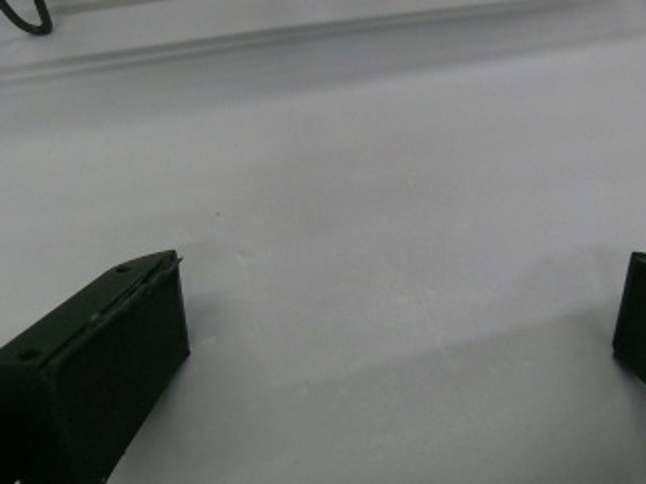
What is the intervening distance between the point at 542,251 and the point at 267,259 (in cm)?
6.7

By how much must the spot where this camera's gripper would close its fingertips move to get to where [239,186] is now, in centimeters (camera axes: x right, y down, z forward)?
(-4.1, -2.2, 0.5)

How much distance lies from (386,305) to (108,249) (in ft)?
0.230

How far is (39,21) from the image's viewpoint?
0.154 m

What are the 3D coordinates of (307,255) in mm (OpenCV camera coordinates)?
(-3, 3, 107)

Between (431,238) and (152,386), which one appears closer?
(152,386)

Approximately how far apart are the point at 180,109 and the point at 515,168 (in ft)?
0.316

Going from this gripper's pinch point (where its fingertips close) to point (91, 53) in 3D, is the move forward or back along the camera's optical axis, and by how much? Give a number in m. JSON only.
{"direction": "forward", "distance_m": 0.032}

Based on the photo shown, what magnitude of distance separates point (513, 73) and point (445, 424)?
10.3 centimetres

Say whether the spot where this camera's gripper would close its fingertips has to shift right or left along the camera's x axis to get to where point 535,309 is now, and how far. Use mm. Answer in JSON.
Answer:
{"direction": "right", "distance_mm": 30}

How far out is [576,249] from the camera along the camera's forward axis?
0.335 ft

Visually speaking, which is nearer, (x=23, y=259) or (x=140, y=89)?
(x=23, y=259)

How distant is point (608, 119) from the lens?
0.388 feet

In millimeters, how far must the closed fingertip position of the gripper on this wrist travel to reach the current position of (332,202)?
24

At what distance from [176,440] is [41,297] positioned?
0.163 feet

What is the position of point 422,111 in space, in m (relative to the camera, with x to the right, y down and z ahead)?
(0.029, -0.038, 0.124)

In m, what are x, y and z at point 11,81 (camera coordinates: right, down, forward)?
(-0.094, -0.049, 0.141)

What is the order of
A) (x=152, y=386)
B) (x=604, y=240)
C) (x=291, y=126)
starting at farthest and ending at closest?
(x=291, y=126), (x=604, y=240), (x=152, y=386)

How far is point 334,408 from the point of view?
9.2 centimetres

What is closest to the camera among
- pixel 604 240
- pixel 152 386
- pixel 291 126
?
pixel 152 386

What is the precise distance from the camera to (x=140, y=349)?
2.88 inches

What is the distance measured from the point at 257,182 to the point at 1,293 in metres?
0.066

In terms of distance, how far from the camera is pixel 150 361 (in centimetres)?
7.6

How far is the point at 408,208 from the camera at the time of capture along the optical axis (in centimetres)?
11.1

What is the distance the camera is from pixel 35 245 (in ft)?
0.378

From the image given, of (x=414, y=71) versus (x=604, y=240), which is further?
(x=414, y=71)

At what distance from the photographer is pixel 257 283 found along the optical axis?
0.105 meters
